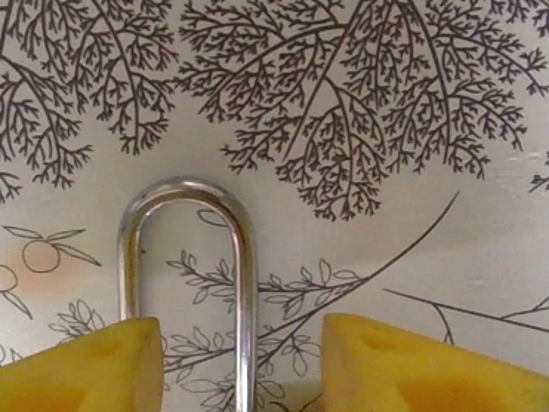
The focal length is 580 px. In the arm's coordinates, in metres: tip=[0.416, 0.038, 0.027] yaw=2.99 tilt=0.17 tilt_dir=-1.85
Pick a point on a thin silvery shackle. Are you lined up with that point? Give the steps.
Thin silvery shackle: at (241, 334)
Spot straight below the gripper: (239, 297)
Error right in the image ~ 0.000 m
Error up in the image ~ -0.008 m
Image right, in the arm's axes = (cos(yaw), sin(yaw)) = (cos(2.99), sin(2.99)) = (-0.989, 0.151)
Image up, in the arm's axes = (-sin(yaw), cos(yaw)) = (-0.151, -0.989)
Move = error right * image right + error up * image up = 0.000 * (-0.989, 0.151) + (-0.008) * (-0.151, -0.989) = (0.001, 0.008) m
Target = tip + move = (0.416, 0.038) + (0.001, 0.008) = (0.417, 0.046) m
Distance to move = sqrt(0.001**2 + 0.008**2) = 0.008 m
Lined up (within 0.02 m)? 0.008 < 0.02, so yes
